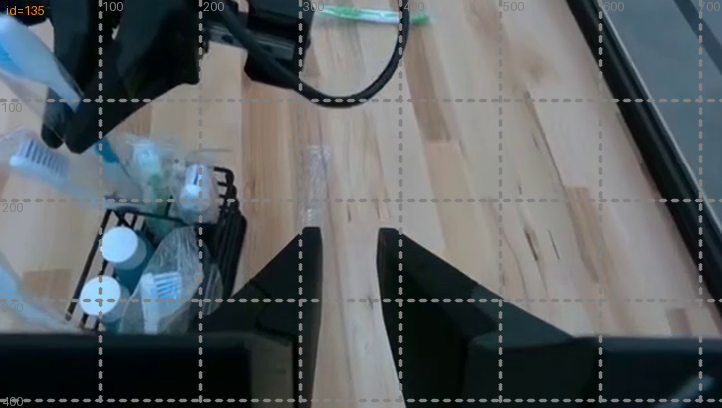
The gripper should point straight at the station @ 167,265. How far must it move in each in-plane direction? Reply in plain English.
6 cm left and 4 cm down, then it's aligned.

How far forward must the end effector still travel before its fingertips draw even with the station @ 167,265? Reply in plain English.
About 4 cm, forward only.

